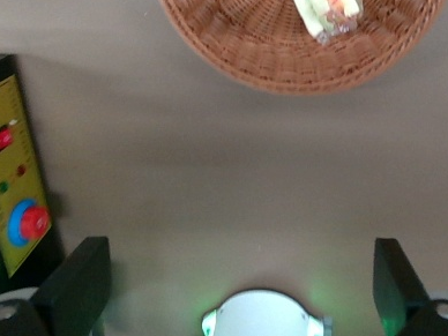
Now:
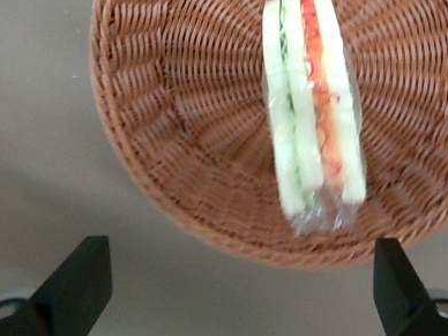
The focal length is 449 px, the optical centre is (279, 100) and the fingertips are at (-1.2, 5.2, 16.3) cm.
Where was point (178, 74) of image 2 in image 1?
out of view
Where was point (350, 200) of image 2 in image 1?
[350, 13]
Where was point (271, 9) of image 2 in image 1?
out of view
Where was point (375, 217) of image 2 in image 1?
[384, 37]
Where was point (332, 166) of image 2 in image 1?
out of view
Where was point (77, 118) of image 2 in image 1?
[158, 42]
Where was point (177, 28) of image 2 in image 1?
out of view
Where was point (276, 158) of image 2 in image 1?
[297, 6]
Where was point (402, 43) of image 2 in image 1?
out of view
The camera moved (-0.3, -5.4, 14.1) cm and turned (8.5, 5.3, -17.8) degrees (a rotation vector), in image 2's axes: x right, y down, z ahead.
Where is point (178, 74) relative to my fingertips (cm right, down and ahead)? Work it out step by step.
Same point in image 1: out of view, so can't triangulate
Depth ~ 35.0 cm
Right of the camera = (x - centre x) * depth / focal length = (178 - 279) * 35.0 / 449 = -7.9 cm
Down from the camera = (y - centre y) * depth / focal length = (74 - 100) * 35.0 / 449 = -2.0 cm
Offset = (right, down, depth) - fingertips = (-7.9, -2.0, 35.0) - (-1.2, 5.2, 16.3) = (-6.7, -7.2, 18.7) cm
Would closing now pinch that exact spot? no
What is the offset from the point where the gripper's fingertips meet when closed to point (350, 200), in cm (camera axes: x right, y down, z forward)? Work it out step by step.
Same point in image 1: (350, 13)
Lens distortion: small
Corrected for the turn = (350, 13) rotated by (-8.5, -5.3, 17.8) degrees = (320, 99)
Disparity in y = 99 - 200 = -101 px
Pixels from centre = 99 - 100 = -1 px
Depth = (focal length * move down - pixels from centre * move ahead) / disparity = (449 * (-5.4) - (-1) * 14.1) / (-101) = (-2424.6 - (-14.1)) / (-101) = -2410.5 / (-101) = 23.9 cm
Right of the camera = (x - centre x) * depth / focal length = (350 - 279) * 23.9 / 449 = 3.8 cm
Down from the camera = (y - centre y) * depth / focal length = (200 - 100) * 23.9 / 449 = 5.3 cm
Offset = (right, down, depth) - fingertips = (3.8, 5.3, 23.9) - (-1.2, 5.2, 16.3) = (5.0, 0.1, 7.6) cm
Would closing now pinch that exact spot? no
